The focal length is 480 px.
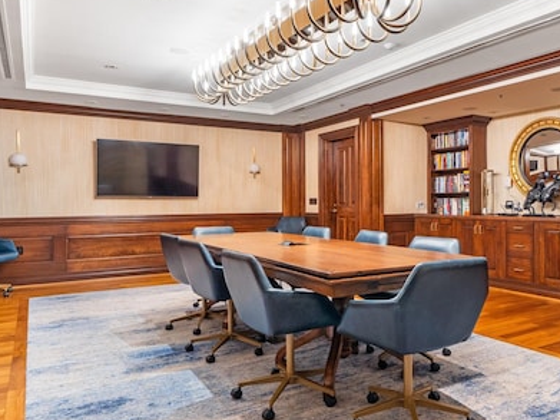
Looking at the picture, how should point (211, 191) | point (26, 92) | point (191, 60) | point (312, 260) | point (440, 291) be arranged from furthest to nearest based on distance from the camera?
point (211, 191) > point (26, 92) > point (191, 60) > point (312, 260) > point (440, 291)

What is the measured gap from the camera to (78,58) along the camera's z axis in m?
5.08

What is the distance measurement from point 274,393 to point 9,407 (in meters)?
1.42

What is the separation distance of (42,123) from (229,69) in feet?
12.8

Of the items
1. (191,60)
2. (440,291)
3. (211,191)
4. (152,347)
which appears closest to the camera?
(440,291)

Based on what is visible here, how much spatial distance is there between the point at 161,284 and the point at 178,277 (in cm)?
254

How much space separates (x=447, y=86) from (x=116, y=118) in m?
4.64

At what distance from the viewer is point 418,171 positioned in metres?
6.85

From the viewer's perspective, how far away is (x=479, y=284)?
85.9 inches

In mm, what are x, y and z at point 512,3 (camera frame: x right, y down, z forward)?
(1733, -1543, 3366)

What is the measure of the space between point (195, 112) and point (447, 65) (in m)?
3.99

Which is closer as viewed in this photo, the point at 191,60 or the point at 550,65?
the point at 550,65

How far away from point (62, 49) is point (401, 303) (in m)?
4.25

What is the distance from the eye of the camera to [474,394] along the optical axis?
8.61ft

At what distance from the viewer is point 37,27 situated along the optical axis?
13.8 ft

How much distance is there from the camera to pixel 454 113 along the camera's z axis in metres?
6.03

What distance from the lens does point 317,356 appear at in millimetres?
3404

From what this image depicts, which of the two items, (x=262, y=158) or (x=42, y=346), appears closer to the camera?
(x=42, y=346)

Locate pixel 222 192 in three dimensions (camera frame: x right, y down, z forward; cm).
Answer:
(-90, -29, 792)

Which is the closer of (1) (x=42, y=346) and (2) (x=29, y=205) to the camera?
(1) (x=42, y=346)

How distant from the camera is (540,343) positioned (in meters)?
3.48

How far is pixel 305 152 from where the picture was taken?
833 cm

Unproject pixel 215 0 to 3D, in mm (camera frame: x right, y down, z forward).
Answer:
(-468, -1556, 3596)
